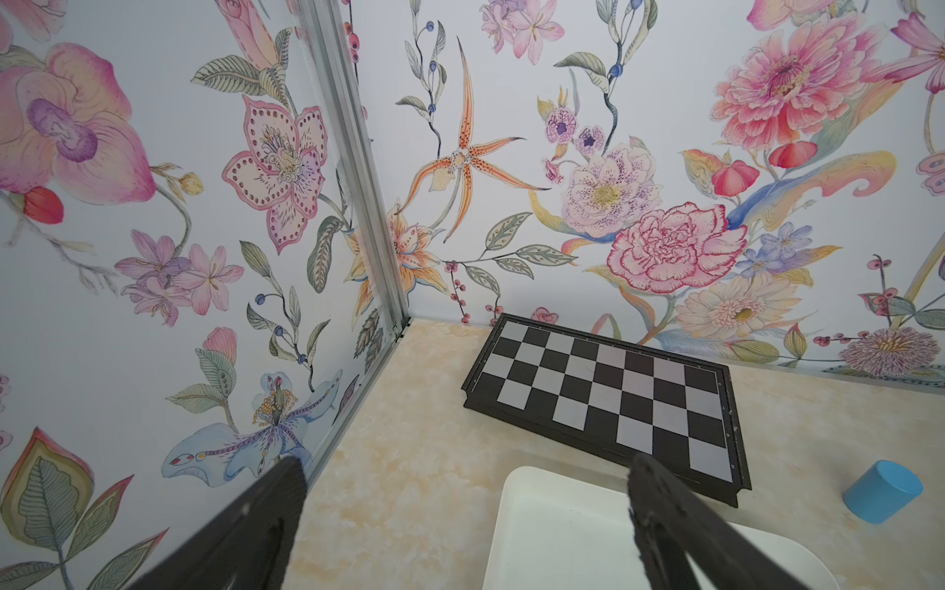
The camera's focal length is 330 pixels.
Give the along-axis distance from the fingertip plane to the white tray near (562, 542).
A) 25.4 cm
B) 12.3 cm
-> B
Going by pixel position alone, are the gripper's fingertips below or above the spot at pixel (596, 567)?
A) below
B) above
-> B
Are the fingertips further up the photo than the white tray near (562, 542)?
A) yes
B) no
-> A
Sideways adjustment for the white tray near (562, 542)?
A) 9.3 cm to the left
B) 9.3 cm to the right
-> B
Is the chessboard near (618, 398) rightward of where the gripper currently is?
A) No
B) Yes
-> B
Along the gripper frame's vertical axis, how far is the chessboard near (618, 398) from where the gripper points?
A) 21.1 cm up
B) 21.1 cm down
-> B
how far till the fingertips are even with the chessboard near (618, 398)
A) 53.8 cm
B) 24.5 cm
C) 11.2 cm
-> B
